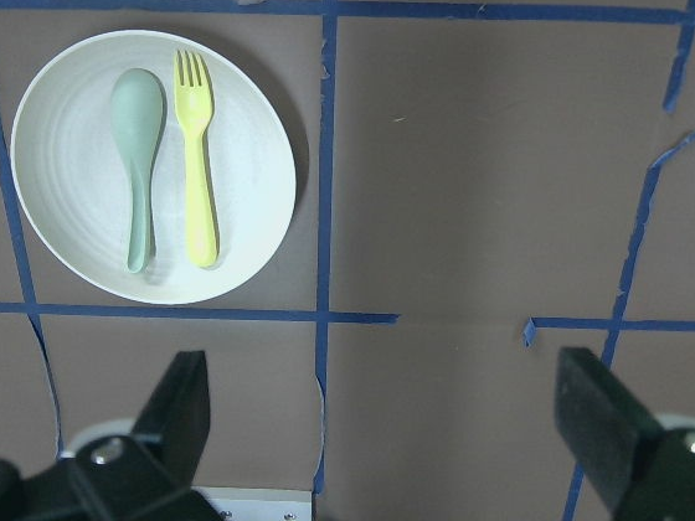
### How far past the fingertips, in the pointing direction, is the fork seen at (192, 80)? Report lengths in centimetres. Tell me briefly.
25.5 centimetres more.

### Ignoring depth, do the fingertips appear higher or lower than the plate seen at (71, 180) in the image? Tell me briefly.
In the image, the fingertips appear lower than the plate seen at (71, 180).

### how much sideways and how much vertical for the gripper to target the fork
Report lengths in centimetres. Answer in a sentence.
It needs 11.6 centimetres left and 8.4 centimetres up.

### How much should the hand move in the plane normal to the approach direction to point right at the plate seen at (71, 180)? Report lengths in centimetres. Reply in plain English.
Needs 21.5 centimetres left and 1.3 centimetres up to point at the plate.

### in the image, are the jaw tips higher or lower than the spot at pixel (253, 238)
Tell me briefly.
In the image, the jaw tips appear lower than the spot at pixel (253, 238).

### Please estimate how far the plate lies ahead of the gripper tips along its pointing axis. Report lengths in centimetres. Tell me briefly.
Approximately 27.1 centimetres.

